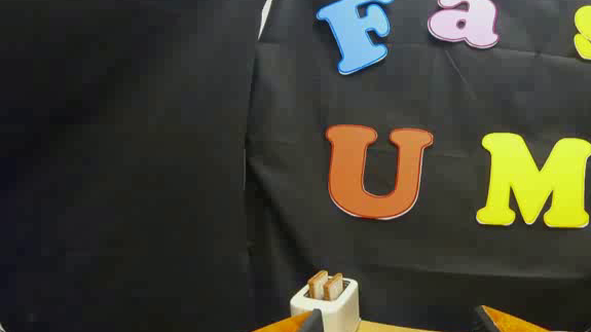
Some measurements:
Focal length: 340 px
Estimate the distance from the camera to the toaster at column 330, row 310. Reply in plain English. The toaster at column 330, row 310 is at a depth of 59.1cm.
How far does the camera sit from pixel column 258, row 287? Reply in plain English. The distance between the lens and pixel column 258, row 287 is 100.0cm.
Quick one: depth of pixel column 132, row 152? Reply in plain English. Relative to the camera, pixel column 132, row 152 sits at a depth of 72.1cm.
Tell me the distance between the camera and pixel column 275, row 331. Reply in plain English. Pixel column 275, row 331 sits 12.1cm from the camera.
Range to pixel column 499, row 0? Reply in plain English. In camera coordinates, pixel column 499, row 0 has a depth of 75.5cm.
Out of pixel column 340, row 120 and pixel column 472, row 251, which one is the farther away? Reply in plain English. Of pixel column 340, row 120 and pixel column 472, row 251, the more remote from the camera is pixel column 340, row 120.
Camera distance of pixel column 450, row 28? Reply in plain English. Looking through the camera, pixel column 450, row 28 is about 81.6cm away.
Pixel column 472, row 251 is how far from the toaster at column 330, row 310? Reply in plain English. A string stretched from the toaster at column 330, row 310 to pixel column 472, row 251 would measure 43.4cm.
